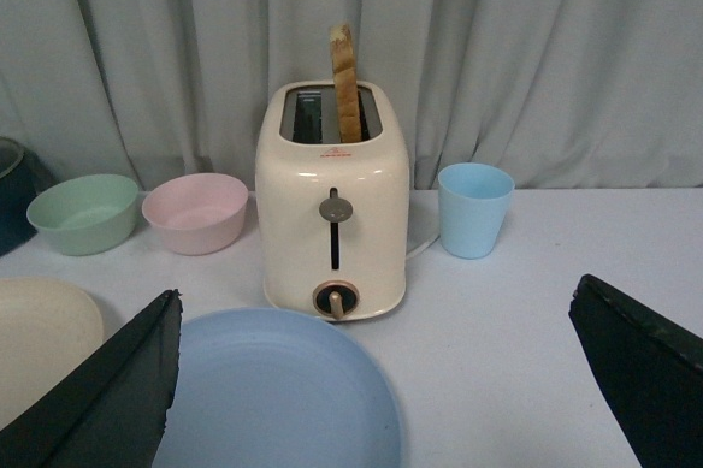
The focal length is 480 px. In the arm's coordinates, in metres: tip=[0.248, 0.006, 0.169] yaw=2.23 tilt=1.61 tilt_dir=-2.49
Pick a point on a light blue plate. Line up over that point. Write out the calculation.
Light blue plate: at (278, 389)
Spot straight below the gripper: below the image
Gap right in the image ≈ -0.047 m
Gap up in the image ≈ 0.182 m
Image right, in the arm's axes = (cos(yaw), sin(yaw)) = (cos(2.23), sin(2.23)) = (-0.612, 0.790)
Image up, in the arm's axes = (-sin(yaw), cos(yaw)) = (-0.790, -0.612)
Move = gap right × image right + gap up × image up = -0.047 × (-0.612, 0.790) + 0.182 × (-0.790, -0.612) = (-0.115, -0.149) m
New position = tip + move = (0.248, 0.006) + (-0.115, -0.149) = (0.133, -0.143) m
Distance to move = √((-0.115)² + (-0.149)²) = 0.188 m
Lined up to begin with (within 0.02 m)? 0.188 ≥ 0.02, so no
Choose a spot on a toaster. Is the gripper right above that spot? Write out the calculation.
Toaster: at (332, 197)
Spot straight below the gripper: below the image
Gap right in the image ≈ 0.000 m
Gap up in the image ≈ 0.235 m
Image right, in the arm's axes = (cos(yaw), sin(yaw)) = (cos(2.23), sin(2.23)) = (-0.612, 0.790)
Image up, in the arm's axes = (-sin(yaw), cos(yaw)) = (-0.790, -0.612)
Move = gap right × image right + gap up × image up = 0.000 × (-0.612, 0.790) + 0.235 × (-0.790, -0.612) = (-0.186, -0.144) m
New position = tip + move = (0.248, 0.006) + (-0.186, -0.144) = (0.062, -0.138) m
Distance to move = √((-0.186)² + (-0.144)²) = 0.235 m
Lined up (within 0.02 m)? 0.235 ≥ 0.02, so no
